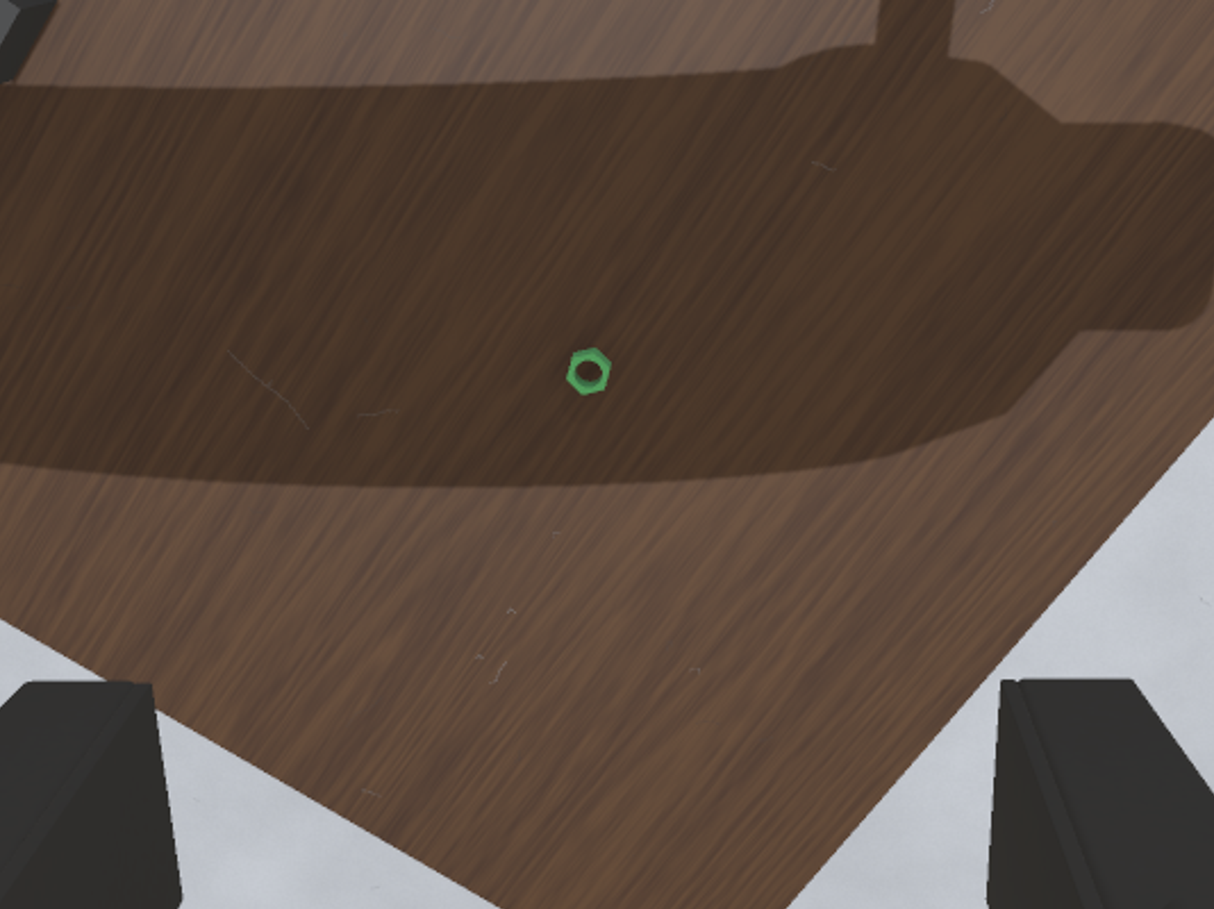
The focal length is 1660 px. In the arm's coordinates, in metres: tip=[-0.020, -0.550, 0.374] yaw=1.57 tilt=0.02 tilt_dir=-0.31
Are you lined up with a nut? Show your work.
Nut: at (589, 357)
Going straight down, the gripper lands at: (675, 139)
Error right in the picture ≈ -0.021 m
Error up in the picture ≈ -0.051 m
Picture right, in the arm's axes = (cos(yaw), sin(yaw)) = (cos(1.57), sin(1.57)) = (0.001, 1.000)
Picture up, in the arm's axes = (-sin(yaw), cos(yaw)) = (-1.000, 0.001)
Move = error right × picture right + error up × picture up = -0.021 × (0.001, 1.000) + (-0.051) × (-1.000, 0.001) = (0.051, -0.021) m
New position = tip + move = (-0.020, -0.550) + (0.051, -0.021) = (0.031, -0.571) m
Length of the move = √(0.051² + (-0.021)²) = 0.055 m
Lined up (within 0.02 m)? 0.055 ≥ 0.02, so no
